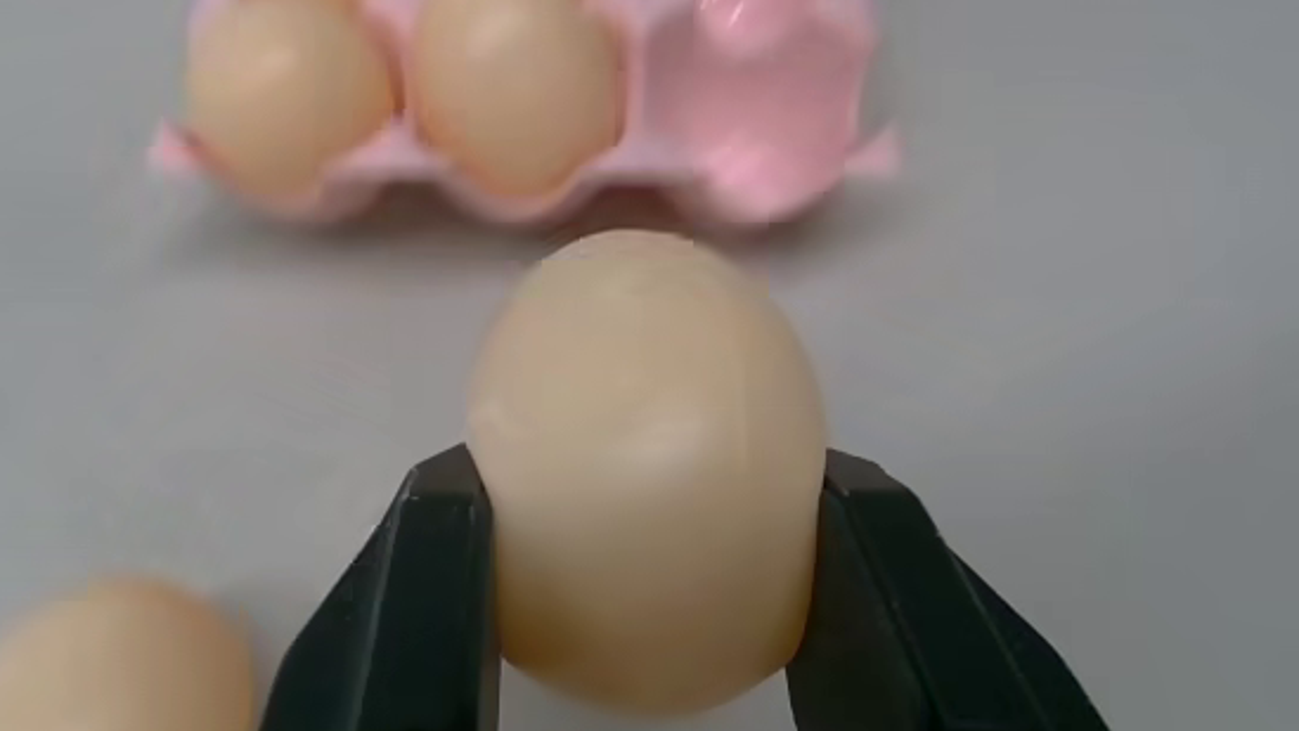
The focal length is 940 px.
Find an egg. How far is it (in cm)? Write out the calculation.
Location: (644, 398)
Edges: (481, 474), (822, 474)
Apparent size = 822 - 481 = 341 px
True size ~ 3.0 cm
Distance = focal length * true size / apparent size = 940 * 3.0 / 341 = 8.3 cm
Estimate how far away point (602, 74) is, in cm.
17.2
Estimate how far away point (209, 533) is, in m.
0.148
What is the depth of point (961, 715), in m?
0.063
